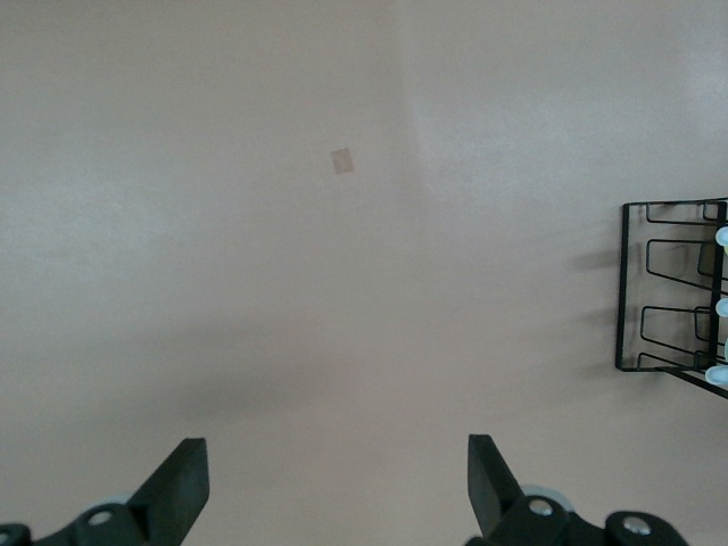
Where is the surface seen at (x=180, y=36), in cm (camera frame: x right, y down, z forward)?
(-23.4, -30.2, 54.7)

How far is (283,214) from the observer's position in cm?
57.2

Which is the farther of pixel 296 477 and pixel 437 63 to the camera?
pixel 296 477

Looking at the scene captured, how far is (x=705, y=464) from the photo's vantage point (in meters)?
0.615

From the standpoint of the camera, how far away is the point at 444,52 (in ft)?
1.814

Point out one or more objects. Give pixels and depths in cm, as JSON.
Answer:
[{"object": "holder", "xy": [672, 302], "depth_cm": 59.0}]

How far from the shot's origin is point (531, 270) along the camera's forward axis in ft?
1.914

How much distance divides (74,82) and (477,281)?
0.574 meters

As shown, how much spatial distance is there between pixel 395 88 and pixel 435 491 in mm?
546

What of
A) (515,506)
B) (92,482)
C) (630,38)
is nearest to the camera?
(515,506)

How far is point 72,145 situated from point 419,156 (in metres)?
0.445

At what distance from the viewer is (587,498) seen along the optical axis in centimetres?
61.8

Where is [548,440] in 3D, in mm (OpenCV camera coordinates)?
(252, 226, 608)

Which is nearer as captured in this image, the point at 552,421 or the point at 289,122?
the point at 289,122

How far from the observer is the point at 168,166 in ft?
1.849

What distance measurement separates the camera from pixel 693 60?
55.8 centimetres

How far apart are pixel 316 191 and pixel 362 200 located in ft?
0.196

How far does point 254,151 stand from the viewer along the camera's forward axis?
0.563 meters
